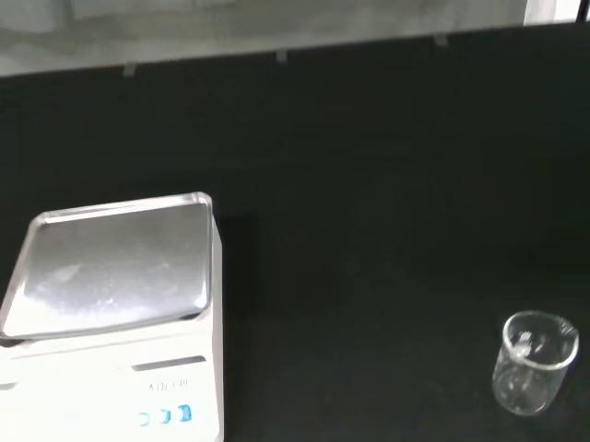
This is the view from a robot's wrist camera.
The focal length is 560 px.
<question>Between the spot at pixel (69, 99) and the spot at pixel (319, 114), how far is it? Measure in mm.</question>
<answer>400 mm</answer>
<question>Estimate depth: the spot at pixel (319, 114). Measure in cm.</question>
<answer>81.7 cm</answer>
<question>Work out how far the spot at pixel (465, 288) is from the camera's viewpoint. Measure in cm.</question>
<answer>56.6 cm</answer>
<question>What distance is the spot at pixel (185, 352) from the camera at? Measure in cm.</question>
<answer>47.6 cm</answer>
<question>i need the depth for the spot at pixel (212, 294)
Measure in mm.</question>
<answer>512 mm</answer>
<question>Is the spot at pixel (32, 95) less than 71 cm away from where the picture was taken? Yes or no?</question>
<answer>No</answer>
